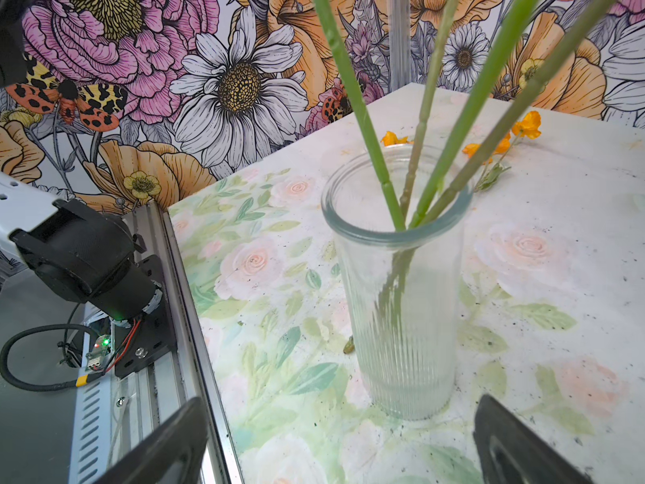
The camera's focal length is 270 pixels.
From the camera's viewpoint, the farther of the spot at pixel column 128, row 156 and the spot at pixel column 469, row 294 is the spot at pixel column 128, row 156.
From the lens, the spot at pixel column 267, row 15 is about 59 cm away.
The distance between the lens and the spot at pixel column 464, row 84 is 66 cm.
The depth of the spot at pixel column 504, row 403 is 21 cm.
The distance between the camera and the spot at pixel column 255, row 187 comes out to 57 cm.
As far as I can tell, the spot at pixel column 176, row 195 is 66 cm from the camera.
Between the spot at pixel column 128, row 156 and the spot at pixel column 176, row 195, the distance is 11 cm.
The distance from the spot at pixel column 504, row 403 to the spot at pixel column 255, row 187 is 52 cm.
